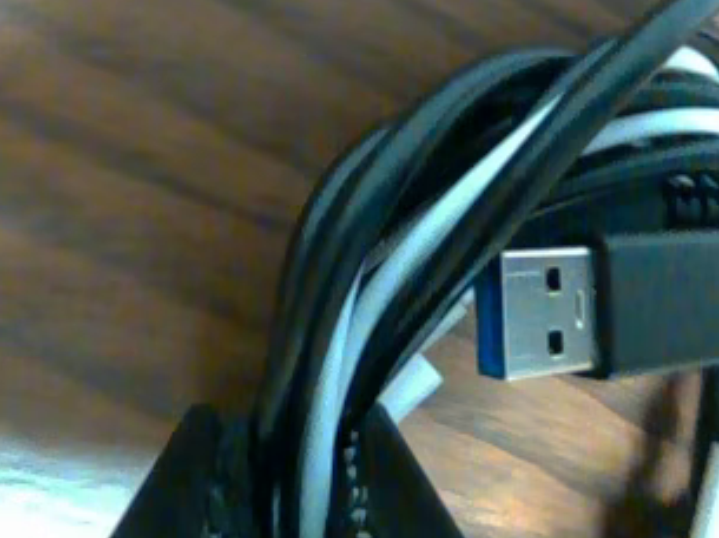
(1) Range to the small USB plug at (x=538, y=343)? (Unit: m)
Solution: 0.084m
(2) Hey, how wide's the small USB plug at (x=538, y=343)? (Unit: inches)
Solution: 0.5in
